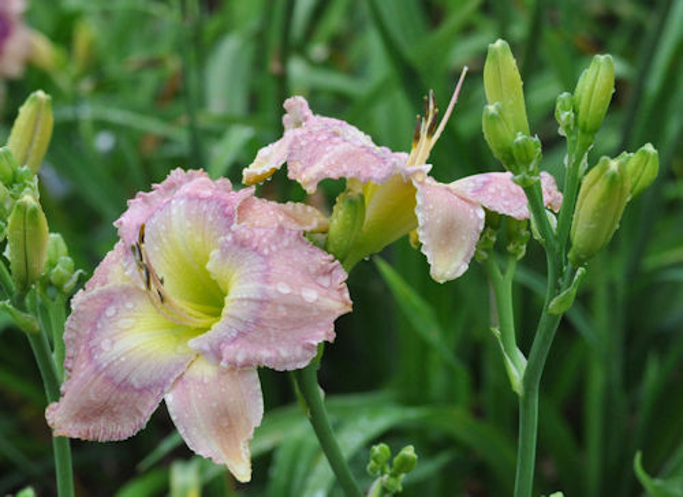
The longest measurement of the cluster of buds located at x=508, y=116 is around 6 cm.
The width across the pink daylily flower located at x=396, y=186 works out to 12 cm.
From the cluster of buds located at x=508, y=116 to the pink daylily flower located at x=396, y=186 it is 5 cm.
